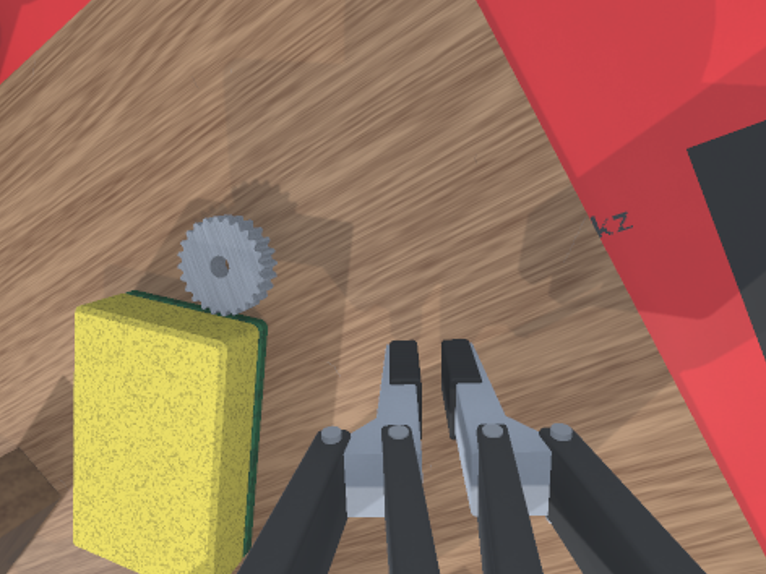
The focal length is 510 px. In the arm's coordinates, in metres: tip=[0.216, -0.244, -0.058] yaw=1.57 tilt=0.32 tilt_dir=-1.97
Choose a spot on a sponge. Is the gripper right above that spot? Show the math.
Sponge: at (166, 436)
Spot straight below the gripper: (444, 342)
Gap right in the picture ≈ -0.103 m
Gap up in the picture ≈ -0.035 m
Picture right, in the arm's axes = (cos(yaw), sin(yaw)) = (cos(1.57), sin(1.57)) = (0.001, 1.000)
Picture up, in the arm's axes = (-sin(yaw), cos(yaw)) = (-1.000, 0.001)
Move = gap right · picture right + gap up · picture up = -0.103 · (0.001, 1.000) + (-0.035) · (-1.000, 0.001) = (0.035, -0.103) m
Goal = tip + move = (0.216, -0.244) + (0.035, -0.103) = (0.251, -0.347) m
Length of the move = √(0.035² + (-0.103)²) = 0.109 m
Lined up (within 0.02 m)? 0.109 ≥ 0.02, so no
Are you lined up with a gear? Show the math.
Gear: at (213, 269)
Spot straight below the gripper: (444, 342)
Gap right in the picture ≈ -0.093 m
Gap up in the picture ≈ 0.026 m
Picture right, in the arm's axes = (cos(yaw), sin(yaw)) = (cos(1.57), sin(1.57)) = (0.001, 1.000)
Picture up, in the arm's axes = (-sin(yaw), cos(yaw)) = (-1.000, 0.001)
Move = gap right · picture right + gap up · picture up = -0.093 · (0.001, 1.000) + 0.026 · (-1.000, 0.001) = (-0.026, -0.093) m
Goal = tip + move = (0.216, -0.244) + (-0.026, -0.093) = (0.190, -0.337) m
Length of the move = √((-0.026)² + (-0.093)²) = 0.097 m
Lined up (within 0.02 m)? 0.097 ≥ 0.02, so no
